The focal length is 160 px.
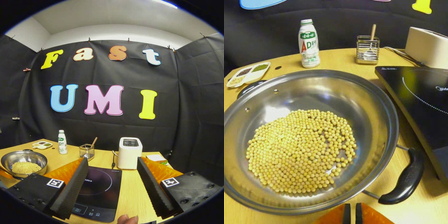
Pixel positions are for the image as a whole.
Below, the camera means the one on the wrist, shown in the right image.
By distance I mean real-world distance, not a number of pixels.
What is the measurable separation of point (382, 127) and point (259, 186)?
20.0 centimetres

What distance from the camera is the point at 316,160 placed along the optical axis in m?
0.212

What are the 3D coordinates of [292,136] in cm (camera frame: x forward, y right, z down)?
(25.1, -7.5, 4.5)

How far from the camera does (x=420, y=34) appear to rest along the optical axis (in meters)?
0.463

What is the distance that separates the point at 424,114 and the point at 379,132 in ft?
0.300

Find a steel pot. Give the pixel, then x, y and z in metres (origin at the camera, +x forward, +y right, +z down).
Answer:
[334,95], at (0.301, -0.004, -0.037)

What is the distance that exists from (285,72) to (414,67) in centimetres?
41.6

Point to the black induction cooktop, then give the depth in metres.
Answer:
(440, 112), 0.230 metres

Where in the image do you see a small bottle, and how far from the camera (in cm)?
[308, 43], 45.0 cm

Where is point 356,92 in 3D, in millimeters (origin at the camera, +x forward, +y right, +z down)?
(275, 37, -40)

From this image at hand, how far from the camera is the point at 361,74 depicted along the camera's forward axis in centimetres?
45.1

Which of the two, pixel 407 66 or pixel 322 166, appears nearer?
pixel 322 166

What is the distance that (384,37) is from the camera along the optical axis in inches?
30.02

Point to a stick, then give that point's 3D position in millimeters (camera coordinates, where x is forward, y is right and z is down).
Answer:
[373,32], at (500, 127, -348)

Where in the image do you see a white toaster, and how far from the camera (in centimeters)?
(431,47), 42.5 centimeters

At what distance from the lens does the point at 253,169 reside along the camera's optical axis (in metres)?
0.198

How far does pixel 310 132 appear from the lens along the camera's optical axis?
0.256 m

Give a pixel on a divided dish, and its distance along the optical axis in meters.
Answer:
(249, 74), 0.495 meters

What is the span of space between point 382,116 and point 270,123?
0.202 metres

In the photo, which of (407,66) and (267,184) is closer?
(267,184)

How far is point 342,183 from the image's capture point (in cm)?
18.0

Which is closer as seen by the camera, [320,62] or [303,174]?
[303,174]

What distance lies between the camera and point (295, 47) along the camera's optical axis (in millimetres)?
720
